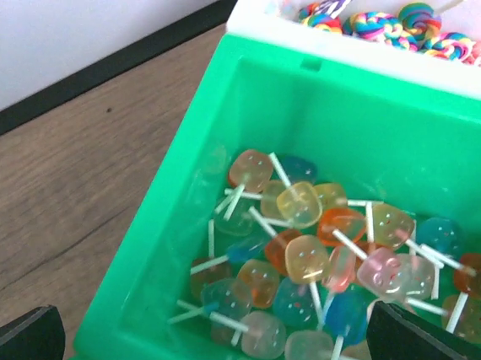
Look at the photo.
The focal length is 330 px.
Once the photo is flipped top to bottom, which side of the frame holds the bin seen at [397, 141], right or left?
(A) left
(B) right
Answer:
B
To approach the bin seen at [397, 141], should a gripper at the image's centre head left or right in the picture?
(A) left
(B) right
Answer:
B
